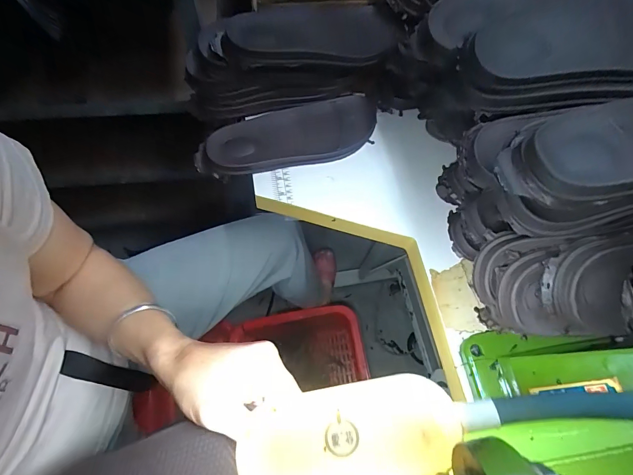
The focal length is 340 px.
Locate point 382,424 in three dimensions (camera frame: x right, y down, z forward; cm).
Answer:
(2.3, 6.5, 11.9)

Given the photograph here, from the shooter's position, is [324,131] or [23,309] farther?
[324,131]

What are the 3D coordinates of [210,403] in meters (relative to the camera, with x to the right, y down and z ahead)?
(-0.075, 0.116, 0.239)

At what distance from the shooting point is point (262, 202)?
48.4cm

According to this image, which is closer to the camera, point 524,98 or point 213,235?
point 524,98

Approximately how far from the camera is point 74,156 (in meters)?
0.788

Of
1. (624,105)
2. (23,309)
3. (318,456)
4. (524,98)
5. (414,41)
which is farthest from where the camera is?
(414,41)

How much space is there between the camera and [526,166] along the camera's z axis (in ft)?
0.945

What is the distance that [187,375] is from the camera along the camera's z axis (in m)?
0.252

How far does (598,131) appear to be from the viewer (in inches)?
11.25

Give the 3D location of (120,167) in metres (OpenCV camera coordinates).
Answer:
(-0.466, -0.166, 0.808)

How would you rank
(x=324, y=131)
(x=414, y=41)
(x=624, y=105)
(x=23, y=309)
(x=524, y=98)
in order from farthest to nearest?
(x=324, y=131)
(x=414, y=41)
(x=524, y=98)
(x=624, y=105)
(x=23, y=309)

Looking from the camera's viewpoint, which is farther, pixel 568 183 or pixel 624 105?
pixel 624 105

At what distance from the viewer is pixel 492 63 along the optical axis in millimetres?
372

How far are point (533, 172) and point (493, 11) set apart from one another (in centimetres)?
20.2

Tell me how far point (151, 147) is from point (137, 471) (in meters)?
0.620

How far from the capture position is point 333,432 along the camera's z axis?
12.1 cm

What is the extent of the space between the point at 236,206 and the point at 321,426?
83.9 centimetres

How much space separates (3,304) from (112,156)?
0.635m

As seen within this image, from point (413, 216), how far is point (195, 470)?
44.3 cm

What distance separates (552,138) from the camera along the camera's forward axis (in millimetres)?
286

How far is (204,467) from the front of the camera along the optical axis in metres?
0.257

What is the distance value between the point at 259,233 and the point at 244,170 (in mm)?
198
